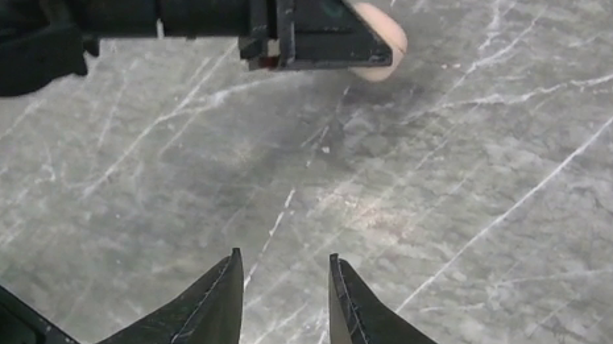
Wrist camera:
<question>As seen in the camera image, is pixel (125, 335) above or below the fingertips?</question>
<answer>below</answer>
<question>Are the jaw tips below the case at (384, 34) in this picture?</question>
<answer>yes</answer>
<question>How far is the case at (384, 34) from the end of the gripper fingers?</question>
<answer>27.1 cm</answer>
